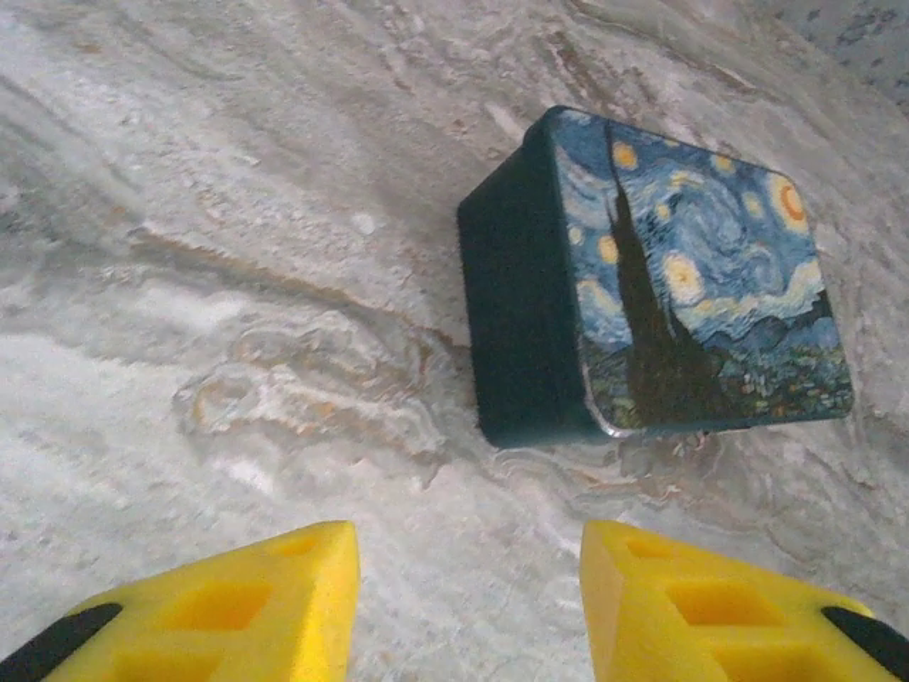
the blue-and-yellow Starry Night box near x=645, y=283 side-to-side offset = 6.8 cm to the right
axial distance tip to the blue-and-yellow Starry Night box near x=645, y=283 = 13.4 cm
